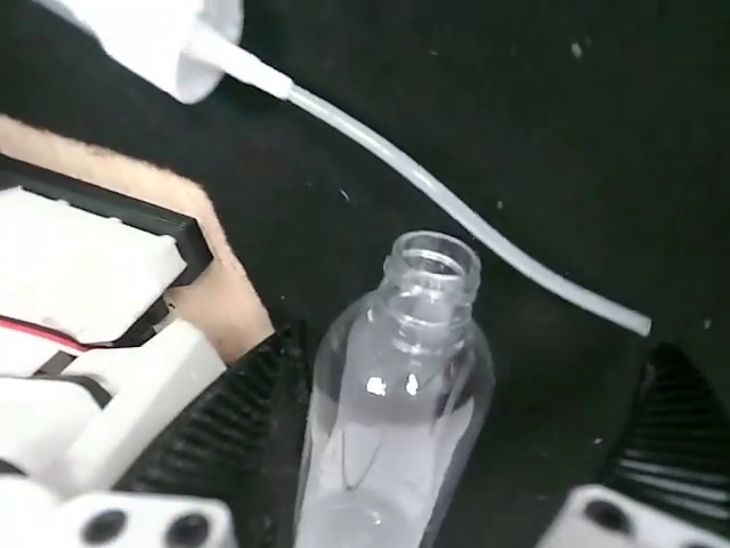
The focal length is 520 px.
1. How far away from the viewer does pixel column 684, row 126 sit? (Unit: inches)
It's roughly 3.9 in from the lens.
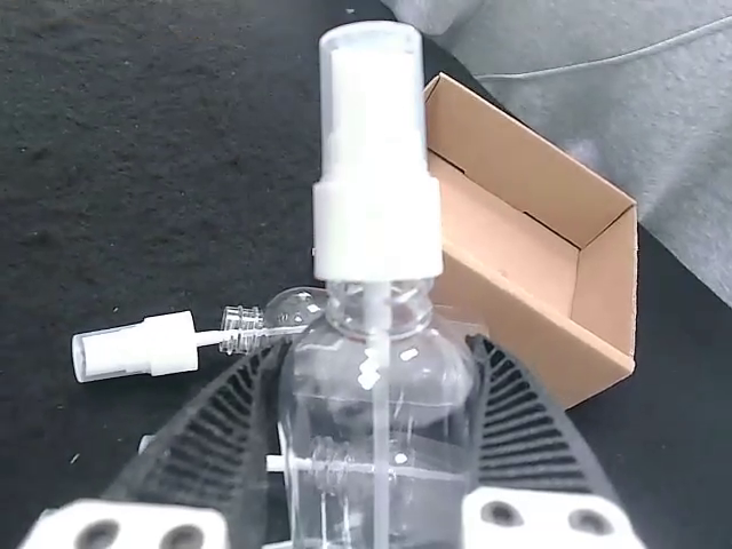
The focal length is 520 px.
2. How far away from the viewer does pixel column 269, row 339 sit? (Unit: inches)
It's roughly 7.9 in from the lens.
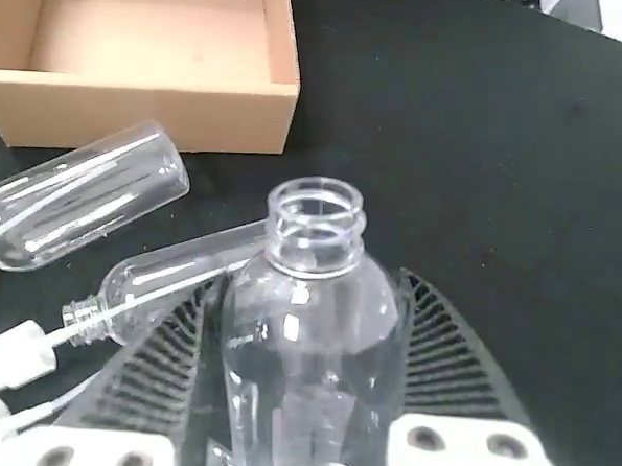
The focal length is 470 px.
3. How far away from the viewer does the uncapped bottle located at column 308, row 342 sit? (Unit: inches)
It's roughly 4.1 in from the lens.
